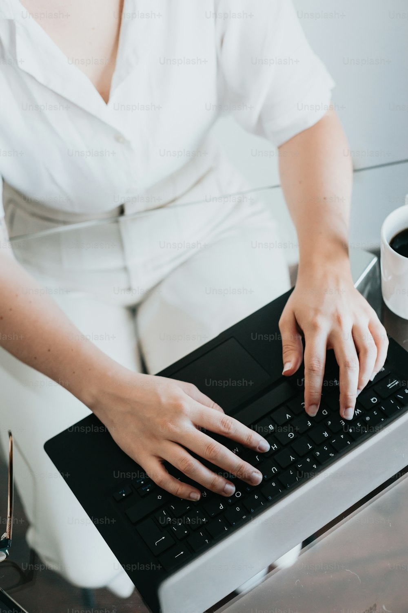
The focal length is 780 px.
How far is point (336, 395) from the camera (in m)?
0.736
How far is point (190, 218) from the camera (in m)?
0.952
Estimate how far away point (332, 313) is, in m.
0.781
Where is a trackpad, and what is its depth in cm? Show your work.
Location: (224, 374)
Opposite edges: (171, 375), (267, 372)
Apparent size = sqrt((267 - 171)**2 + (375 - 372)**2) = 96 px
True size ~ 9.5 cm
Distance from the camera = focal length * true size / apparent size = 780 * 9.5 / 96 = 77.2 cm
